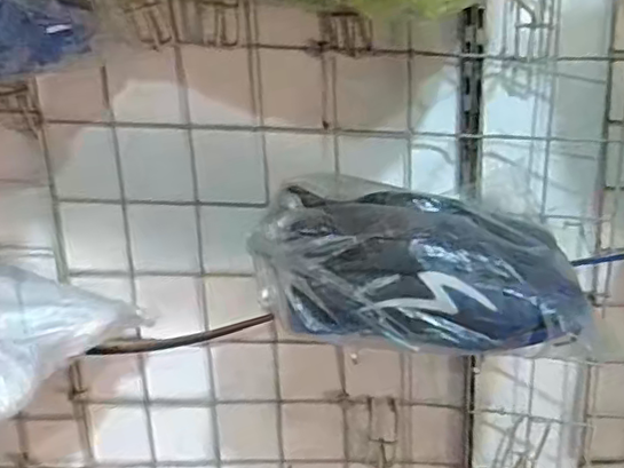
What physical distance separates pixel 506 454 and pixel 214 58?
0.409 m

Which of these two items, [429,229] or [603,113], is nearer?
[429,229]

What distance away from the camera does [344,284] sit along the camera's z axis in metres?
0.418

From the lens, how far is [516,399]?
0.574 meters

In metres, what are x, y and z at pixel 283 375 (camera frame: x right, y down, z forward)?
(-0.022, 0.124, 0.604)

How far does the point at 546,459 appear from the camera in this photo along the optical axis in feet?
1.892

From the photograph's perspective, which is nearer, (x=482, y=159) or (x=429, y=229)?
(x=429, y=229)

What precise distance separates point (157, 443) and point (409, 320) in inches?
13.18

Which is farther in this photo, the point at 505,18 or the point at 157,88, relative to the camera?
the point at 157,88

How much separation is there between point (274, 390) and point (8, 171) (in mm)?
268

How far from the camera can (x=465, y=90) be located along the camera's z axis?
520 mm

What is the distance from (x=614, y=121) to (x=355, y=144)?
20.3cm

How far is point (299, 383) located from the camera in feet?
1.985

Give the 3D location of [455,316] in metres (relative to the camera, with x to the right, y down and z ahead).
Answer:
(0.085, 0.049, 0.395)

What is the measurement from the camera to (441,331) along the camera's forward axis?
393 mm

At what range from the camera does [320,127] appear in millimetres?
549

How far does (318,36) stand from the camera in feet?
1.737

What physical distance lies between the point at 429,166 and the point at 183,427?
31.8 cm

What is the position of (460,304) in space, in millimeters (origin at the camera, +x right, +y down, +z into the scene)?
(88, 42, 395)

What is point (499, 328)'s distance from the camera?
38.7 centimetres

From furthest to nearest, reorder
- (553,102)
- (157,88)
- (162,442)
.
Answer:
1. (162,442)
2. (157,88)
3. (553,102)

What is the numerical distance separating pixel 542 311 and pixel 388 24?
253 millimetres

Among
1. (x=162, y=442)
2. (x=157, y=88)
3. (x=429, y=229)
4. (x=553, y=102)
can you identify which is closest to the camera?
(x=429, y=229)
